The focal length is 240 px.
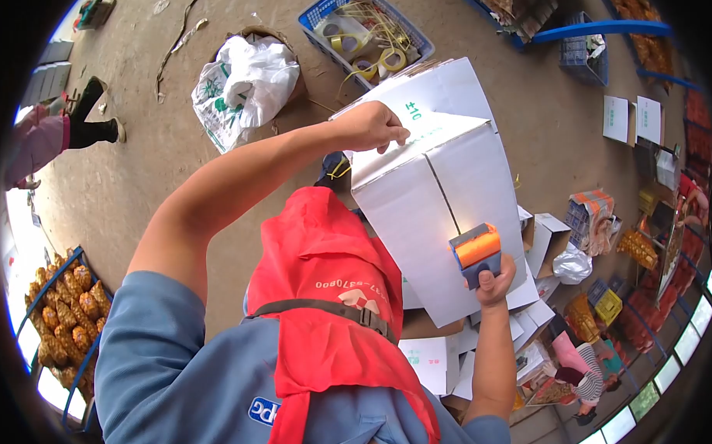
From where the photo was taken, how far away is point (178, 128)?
1.07 m

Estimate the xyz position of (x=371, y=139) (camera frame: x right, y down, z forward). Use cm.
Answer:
(2.1, -11.4, 31.6)

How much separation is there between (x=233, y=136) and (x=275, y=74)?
0.34 metres

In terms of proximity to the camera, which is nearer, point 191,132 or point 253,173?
point 253,173

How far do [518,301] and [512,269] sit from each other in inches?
46.21

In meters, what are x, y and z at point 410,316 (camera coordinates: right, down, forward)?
(0.266, 0.463, 1.082)

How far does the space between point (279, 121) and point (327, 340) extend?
1226 millimetres

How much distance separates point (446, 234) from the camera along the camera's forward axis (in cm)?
38.2

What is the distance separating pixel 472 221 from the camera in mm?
365

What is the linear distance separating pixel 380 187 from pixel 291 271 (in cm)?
22.1

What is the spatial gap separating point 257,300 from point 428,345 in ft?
2.85

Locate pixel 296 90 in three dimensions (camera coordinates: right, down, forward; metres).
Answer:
(-0.311, -0.679, 1.073)

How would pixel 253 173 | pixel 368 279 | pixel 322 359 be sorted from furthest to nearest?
1. pixel 368 279
2. pixel 253 173
3. pixel 322 359

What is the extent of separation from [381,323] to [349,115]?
317 mm

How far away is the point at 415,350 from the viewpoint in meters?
1.00

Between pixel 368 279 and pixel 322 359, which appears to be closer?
pixel 322 359

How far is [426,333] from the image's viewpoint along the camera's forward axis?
1.05 metres

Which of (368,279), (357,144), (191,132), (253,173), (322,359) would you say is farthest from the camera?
(191,132)

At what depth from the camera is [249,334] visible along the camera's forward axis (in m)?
0.21

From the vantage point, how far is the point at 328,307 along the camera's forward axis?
13.68 inches

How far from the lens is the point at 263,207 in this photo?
4.519 ft

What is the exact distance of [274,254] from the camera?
47.2cm

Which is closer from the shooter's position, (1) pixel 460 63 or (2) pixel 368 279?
(2) pixel 368 279
